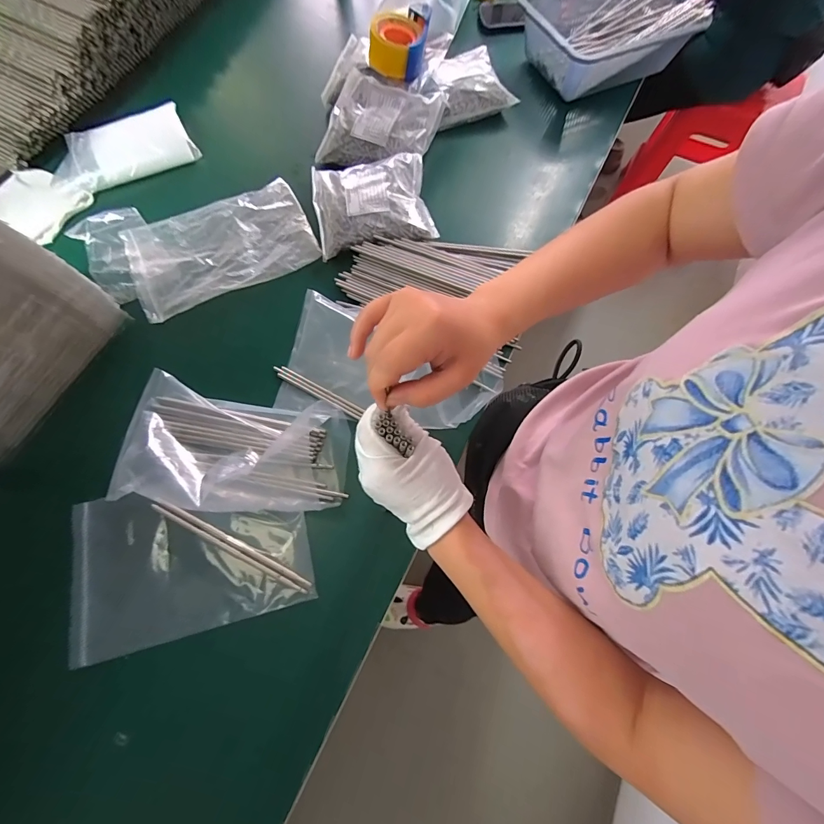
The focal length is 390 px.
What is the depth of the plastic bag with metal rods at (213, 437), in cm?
53.5
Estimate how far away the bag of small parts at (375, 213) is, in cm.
66.4
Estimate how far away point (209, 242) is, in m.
0.65
